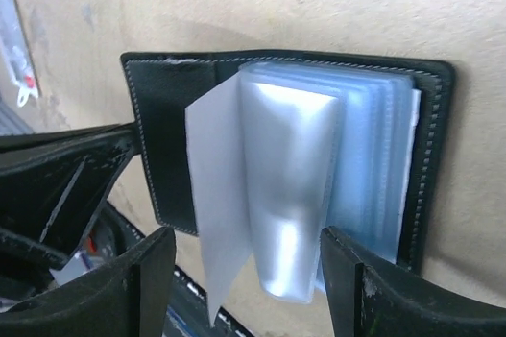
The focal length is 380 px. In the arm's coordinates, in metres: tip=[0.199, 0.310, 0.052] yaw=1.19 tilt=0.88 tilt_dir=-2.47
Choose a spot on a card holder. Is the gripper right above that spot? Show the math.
Card holder: at (165, 83)
Where the gripper would land: (279, 215)
Error right in the image ≈ -0.073 m
Error up in the image ≈ 0.045 m
Image right, in the arm's axes = (cos(yaw), sin(yaw)) = (cos(1.19), sin(1.19)) = (0.372, 0.928)
Image up, in the arm's axes = (-sin(yaw), cos(yaw)) = (-0.928, 0.372)
Move = error right * image right + error up * image up = -0.073 * (0.372, 0.928) + 0.045 * (-0.928, 0.372) = (-0.069, -0.051) m
Target = tip + move = (0.199, 0.310) + (-0.069, -0.051) = (0.130, 0.259) m
Length of the move = sqrt((-0.069)^2 + (-0.051)^2) = 0.086 m
Lined up (within 0.02 m)? 0.086 >= 0.02, so no
